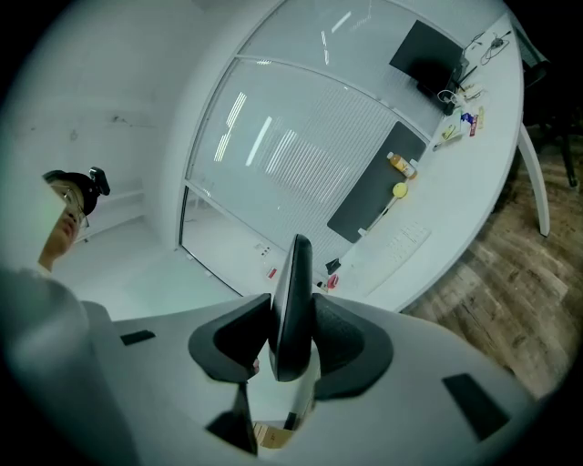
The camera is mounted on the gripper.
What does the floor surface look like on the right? It has a brown wood-plank grain pattern.
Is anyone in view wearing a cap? Yes, person on the left
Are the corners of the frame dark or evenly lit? Dark, heavy vignetting
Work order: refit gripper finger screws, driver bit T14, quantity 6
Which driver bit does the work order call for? T14
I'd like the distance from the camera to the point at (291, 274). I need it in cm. Looking through the camera, the point at (291, 274) is about 10.5 centimeters away.
